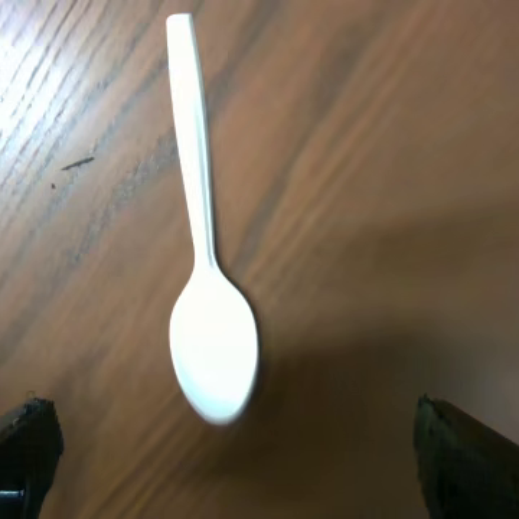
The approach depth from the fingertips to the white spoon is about 0.099 metres.
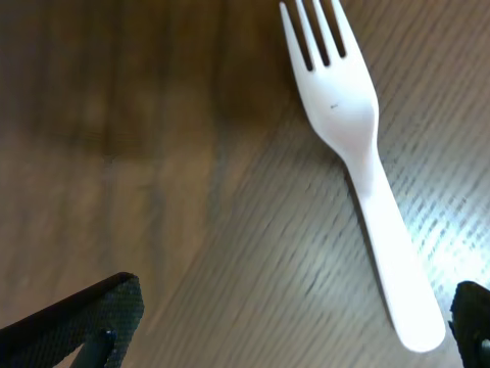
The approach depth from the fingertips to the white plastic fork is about 0.050 metres.
